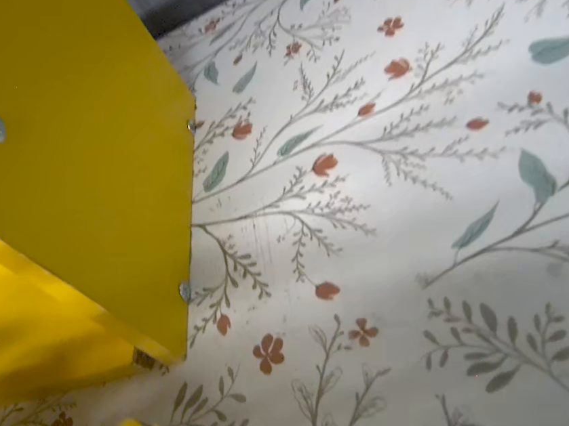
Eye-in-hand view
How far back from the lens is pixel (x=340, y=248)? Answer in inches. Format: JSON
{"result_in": 9.3}

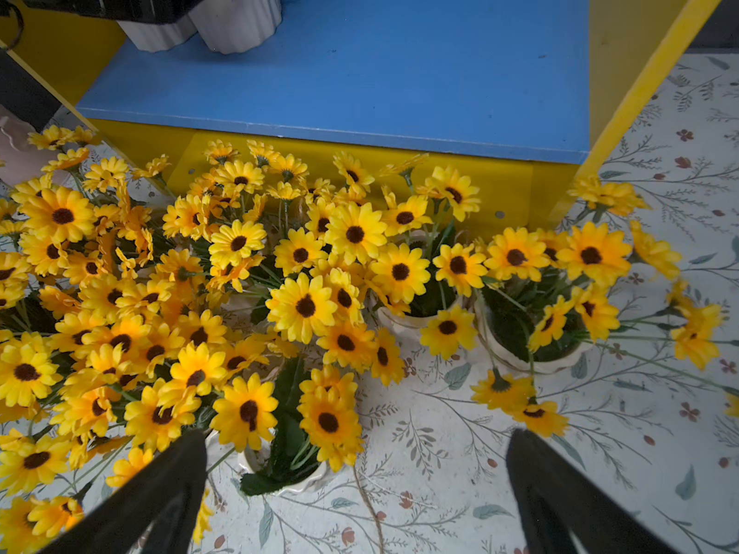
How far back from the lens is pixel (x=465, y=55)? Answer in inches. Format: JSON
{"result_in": 10.6}

